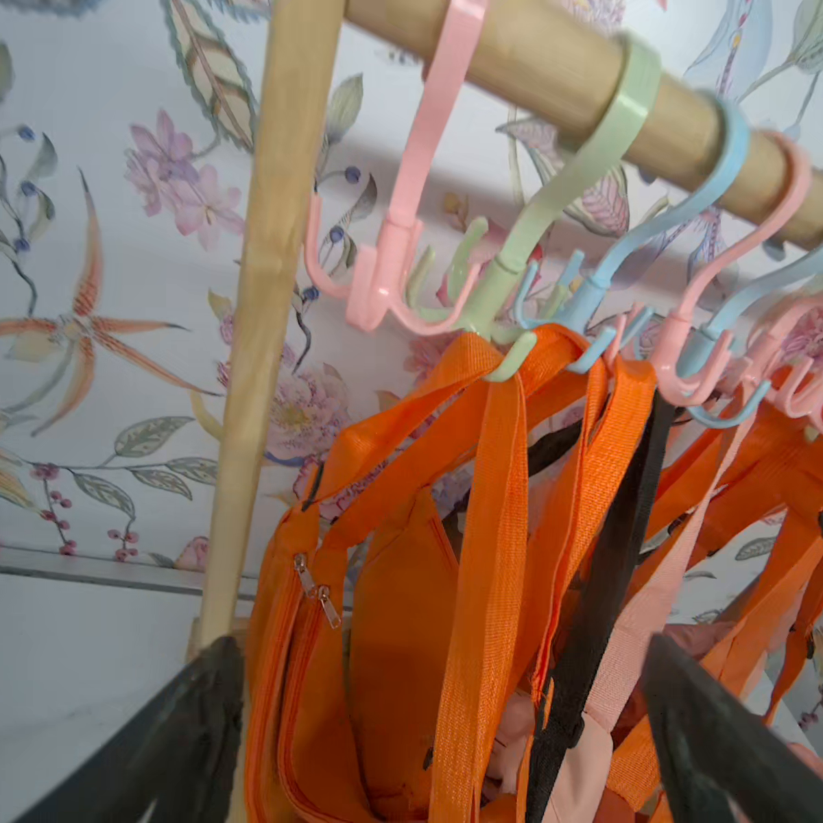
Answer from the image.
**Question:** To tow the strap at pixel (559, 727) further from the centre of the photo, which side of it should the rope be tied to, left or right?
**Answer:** right

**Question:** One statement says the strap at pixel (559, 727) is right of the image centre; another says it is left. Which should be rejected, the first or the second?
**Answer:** the second

